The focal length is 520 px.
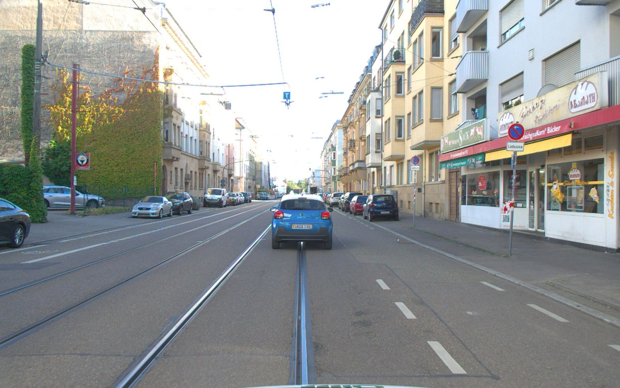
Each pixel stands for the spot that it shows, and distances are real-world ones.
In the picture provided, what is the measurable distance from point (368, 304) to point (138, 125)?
4145 cm

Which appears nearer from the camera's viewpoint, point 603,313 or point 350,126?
point 603,313

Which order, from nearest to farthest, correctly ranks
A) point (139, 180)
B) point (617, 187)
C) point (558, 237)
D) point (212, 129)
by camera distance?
point (617, 187), point (558, 237), point (139, 180), point (212, 129)

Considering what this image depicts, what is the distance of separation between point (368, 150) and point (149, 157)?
20.8 m

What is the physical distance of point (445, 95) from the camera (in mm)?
28239

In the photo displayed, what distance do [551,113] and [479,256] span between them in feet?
13.7

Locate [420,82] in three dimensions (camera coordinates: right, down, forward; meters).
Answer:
(6.00, -5.88, 29.80)

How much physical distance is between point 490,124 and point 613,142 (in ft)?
28.2

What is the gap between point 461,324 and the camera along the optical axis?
647 cm

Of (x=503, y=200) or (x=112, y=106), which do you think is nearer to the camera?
(x=503, y=200)

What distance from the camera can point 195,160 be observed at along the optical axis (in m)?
60.3

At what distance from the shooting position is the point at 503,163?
2001cm

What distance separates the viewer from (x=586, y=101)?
12.2m

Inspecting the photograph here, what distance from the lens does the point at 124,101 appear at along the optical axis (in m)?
45.2

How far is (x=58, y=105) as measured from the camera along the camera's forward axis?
148 ft

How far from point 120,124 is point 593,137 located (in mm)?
39659

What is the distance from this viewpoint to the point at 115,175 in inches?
1768

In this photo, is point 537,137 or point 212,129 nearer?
point 537,137

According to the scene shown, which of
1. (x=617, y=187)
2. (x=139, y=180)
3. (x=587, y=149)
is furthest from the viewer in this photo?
(x=139, y=180)

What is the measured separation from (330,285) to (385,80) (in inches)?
1384

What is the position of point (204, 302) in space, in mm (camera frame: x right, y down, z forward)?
(-1601, 1538, 7537)

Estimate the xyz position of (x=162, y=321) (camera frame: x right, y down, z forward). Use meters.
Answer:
(-1.90, 1.55, 6.49)

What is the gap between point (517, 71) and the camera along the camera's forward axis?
18.8 meters
